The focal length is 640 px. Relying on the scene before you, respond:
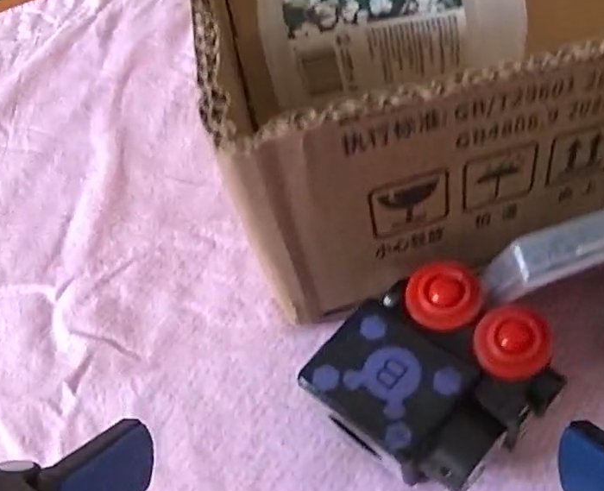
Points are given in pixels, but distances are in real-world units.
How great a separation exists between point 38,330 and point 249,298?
76 millimetres

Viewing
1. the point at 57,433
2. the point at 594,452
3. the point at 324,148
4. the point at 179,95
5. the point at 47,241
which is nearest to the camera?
the point at 594,452

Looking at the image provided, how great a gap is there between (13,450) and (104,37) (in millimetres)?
213

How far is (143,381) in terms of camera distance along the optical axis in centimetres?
18.9

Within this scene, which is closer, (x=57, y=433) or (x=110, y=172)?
(x=57, y=433)

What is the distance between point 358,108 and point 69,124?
18.4 centimetres

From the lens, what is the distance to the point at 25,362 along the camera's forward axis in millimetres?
201

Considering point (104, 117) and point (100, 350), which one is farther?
point (104, 117)

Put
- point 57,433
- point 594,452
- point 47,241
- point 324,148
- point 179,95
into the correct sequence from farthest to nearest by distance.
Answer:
point 179,95
point 47,241
point 57,433
point 324,148
point 594,452

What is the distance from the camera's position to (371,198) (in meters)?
0.151

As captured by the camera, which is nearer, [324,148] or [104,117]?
[324,148]

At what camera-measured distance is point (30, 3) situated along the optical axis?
1.153 feet

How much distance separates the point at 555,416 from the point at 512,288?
4.5cm

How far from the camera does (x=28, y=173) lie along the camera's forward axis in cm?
25.8

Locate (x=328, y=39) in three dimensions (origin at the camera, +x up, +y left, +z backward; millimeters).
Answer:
(62, -7, -188)

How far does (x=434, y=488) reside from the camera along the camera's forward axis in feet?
0.517

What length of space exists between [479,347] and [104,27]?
0.862 feet

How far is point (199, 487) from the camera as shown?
0.551ft

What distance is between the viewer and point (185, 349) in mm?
194

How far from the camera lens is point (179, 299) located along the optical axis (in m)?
0.206

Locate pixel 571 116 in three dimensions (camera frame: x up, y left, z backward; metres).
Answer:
(0.032, -0.064, -0.144)

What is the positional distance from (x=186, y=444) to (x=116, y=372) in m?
0.035

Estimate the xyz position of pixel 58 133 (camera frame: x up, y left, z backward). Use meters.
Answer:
(0.050, 0.109, -0.269)
